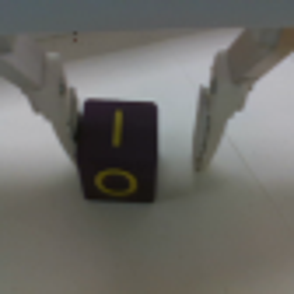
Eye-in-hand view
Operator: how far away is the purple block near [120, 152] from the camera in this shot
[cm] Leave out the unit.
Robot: 14.1
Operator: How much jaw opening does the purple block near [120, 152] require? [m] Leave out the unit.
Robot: 0.030
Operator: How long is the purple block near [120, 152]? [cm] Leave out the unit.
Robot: 4.4
